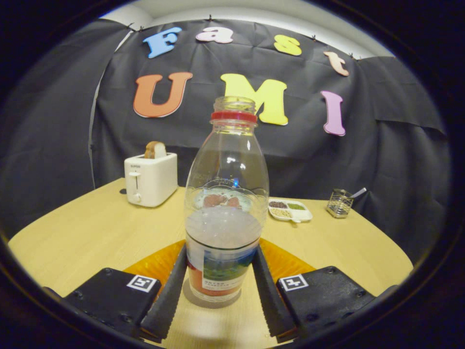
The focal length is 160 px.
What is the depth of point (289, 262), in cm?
8.9
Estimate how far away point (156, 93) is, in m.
0.682
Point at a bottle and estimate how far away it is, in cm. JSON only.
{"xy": [226, 198], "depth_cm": 8.9}
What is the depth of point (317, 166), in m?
0.708
